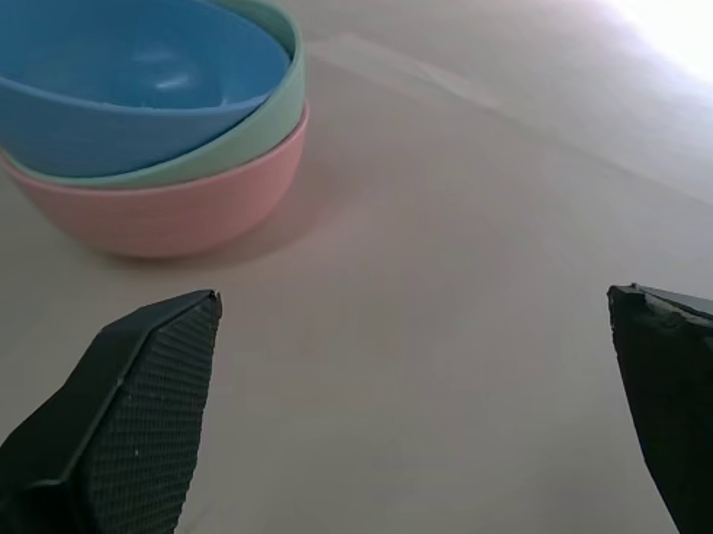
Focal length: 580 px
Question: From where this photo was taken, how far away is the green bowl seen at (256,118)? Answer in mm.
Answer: 210 mm.

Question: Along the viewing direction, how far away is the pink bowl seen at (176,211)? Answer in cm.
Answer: 21.6 cm.

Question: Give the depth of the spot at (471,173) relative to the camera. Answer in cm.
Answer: 31.1 cm.

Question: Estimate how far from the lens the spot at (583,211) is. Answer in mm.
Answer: 286 mm.

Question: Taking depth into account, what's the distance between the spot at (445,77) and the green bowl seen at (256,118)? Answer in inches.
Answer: 9.5 in.

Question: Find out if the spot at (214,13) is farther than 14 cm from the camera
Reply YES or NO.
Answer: YES.

